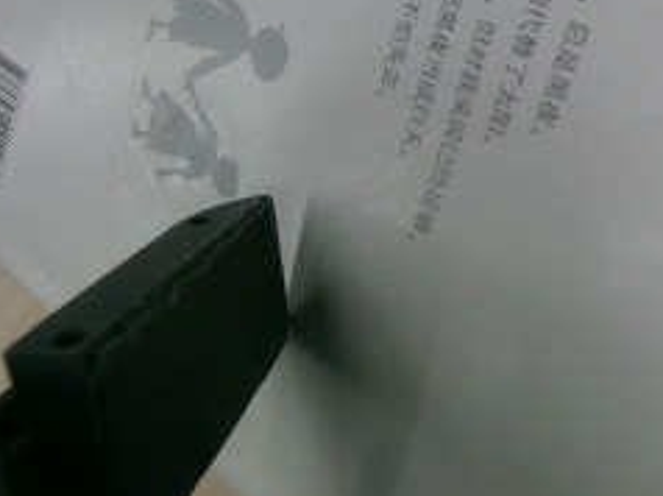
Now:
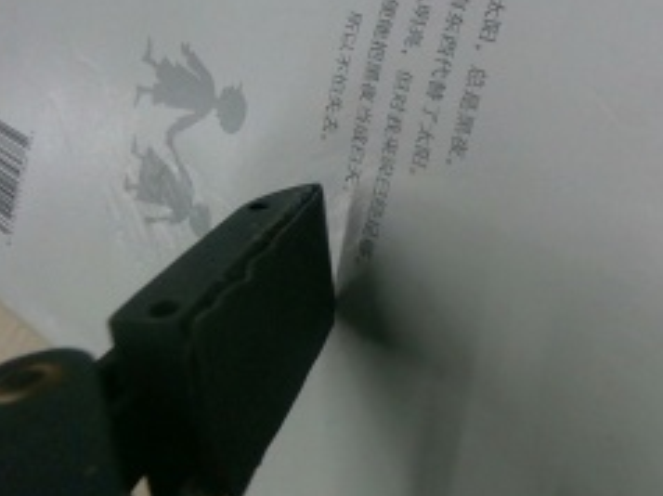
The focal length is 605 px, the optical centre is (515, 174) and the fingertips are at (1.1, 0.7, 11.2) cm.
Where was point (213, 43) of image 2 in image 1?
out of view
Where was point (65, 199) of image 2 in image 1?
[63, 142]
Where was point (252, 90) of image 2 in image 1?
[295, 33]
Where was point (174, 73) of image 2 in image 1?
[197, 7]
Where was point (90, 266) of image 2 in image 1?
[83, 215]
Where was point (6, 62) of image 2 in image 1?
out of view
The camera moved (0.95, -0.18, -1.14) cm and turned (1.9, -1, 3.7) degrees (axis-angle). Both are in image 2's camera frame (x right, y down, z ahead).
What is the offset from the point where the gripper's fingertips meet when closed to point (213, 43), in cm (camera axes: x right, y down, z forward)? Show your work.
In image 1: out of view, so can't triangulate
Depth ~ 11.4 cm
Right of the camera = (x - centre x) * depth / focal length = (213 - 515) * 11.4 / 605 = -5.7 cm
Down from the camera = (y - centre y) * depth / focal length = (43 - 174) * 11.4 / 605 = -2.5 cm
Offset = (right, down, depth) - fingertips = (-5.7, -2.5, 11.4) - (1.1, 0.7, 11.2) = (-6.8, -3.2, 0.2) cm
Between the fingers? no
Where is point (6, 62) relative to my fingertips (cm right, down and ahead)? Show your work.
In image 1: out of view, so can't triangulate
Depth ~ 15.4 cm
Right of the camera ~ -13.1 cm
Down from the camera ~ -2.9 cm
Offset = (right, down, depth) - fingertips = (-13.1, -2.9, 15.4) - (1.1, 0.7, 11.2) = (-14.2, -3.6, 4.2) cm
Between the fingers? no
